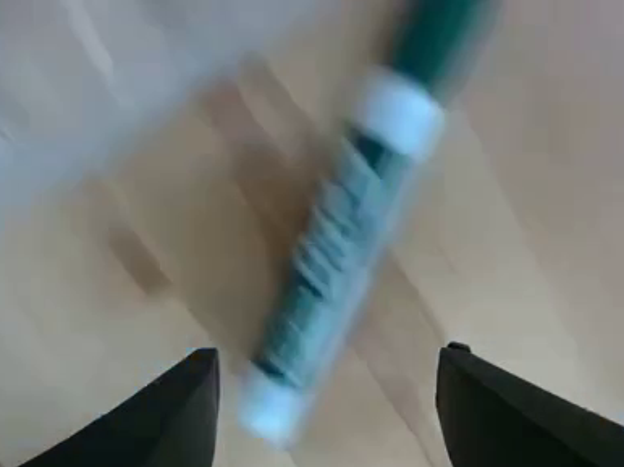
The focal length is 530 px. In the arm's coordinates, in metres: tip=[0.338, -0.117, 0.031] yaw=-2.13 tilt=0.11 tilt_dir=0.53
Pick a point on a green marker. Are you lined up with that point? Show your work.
Green marker: pixel (349, 228)
Spot straight below the gripper: (339, 313)
Gap right in the picture ≈ 0.001 m
Gap up in the picture ≈ 0.024 m
Picture right, in the arm's axes = (cos(yaw), sin(yaw)) = (cos(-2.13), sin(-2.13)) = (-0.531, -0.848)
Picture up, in the arm's axes = (-sin(yaw), cos(yaw)) = (0.848, -0.531)
Move = gap right × picture right + gap up × picture up = 0.001 × (-0.531, -0.848) + 0.024 × (0.848, -0.531) = (0.020, -0.014) m
New position = tip + move = (0.338, -0.117) + (0.020, -0.014) = (0.358, -0.131) m
Length of the move = √(0.020² + (-0.014)²) = 0.024 m
Lined up (within 0.02 m)? 0.024 ≥ 0.02, so no
